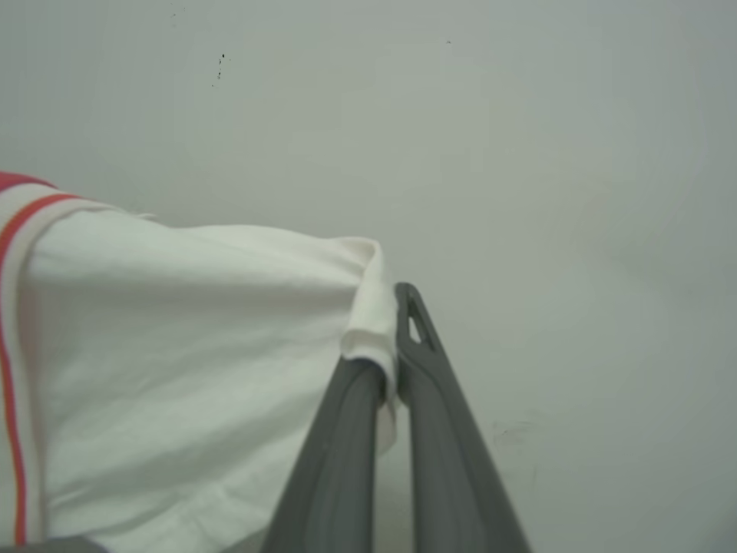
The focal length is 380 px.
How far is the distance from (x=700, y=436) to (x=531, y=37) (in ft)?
2.37

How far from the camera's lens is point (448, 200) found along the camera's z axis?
0.55 meters

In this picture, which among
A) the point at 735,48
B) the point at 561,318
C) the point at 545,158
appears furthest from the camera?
the point at 561,318

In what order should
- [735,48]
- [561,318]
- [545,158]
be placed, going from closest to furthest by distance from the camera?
1. [735,48]
2. [545,158]
3. [561,318]

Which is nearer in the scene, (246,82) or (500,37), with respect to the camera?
(500,37)

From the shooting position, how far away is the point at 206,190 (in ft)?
1.92

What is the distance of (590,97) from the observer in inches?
18.74

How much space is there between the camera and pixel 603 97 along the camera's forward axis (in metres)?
0.46

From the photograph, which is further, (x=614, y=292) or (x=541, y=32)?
(x=614, y=292)

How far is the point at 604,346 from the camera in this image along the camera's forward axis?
58.4 cm

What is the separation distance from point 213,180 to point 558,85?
51.3cm

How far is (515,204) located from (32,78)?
0.76 m

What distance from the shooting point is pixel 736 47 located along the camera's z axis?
0.36 meters

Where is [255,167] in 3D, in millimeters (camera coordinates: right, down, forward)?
(-169, -163, 566)

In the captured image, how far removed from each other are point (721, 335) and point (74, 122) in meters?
1.08

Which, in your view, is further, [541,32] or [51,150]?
[51,150]

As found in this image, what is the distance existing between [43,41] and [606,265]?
2.988 feet

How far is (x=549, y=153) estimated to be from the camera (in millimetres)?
511

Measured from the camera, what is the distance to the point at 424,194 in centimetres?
54.8

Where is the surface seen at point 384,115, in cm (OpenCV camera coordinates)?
(2.2, -22.7, 52.3)

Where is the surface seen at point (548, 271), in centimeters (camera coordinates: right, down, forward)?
(27.7, -0.8, 55.9)

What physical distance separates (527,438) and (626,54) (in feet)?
1.96

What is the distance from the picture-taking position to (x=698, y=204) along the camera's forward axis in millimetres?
500
